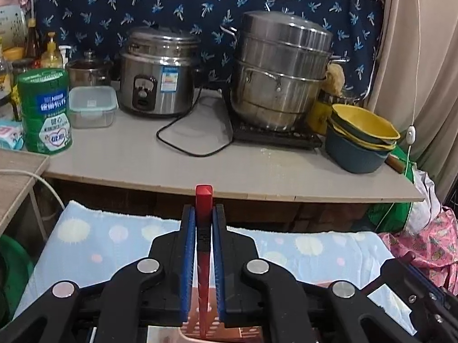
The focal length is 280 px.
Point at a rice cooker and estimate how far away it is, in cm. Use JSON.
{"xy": [158, 73], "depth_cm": 75.4}
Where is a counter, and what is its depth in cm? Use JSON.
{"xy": [130, 163], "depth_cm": 61.6}
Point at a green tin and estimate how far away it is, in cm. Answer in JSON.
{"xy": [45, 109], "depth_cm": 52.8}
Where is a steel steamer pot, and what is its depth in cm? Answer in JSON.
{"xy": [279, 73], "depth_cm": 67.2}
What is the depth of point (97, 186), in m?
0.59
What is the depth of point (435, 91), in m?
0.90
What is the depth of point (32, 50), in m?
0.81
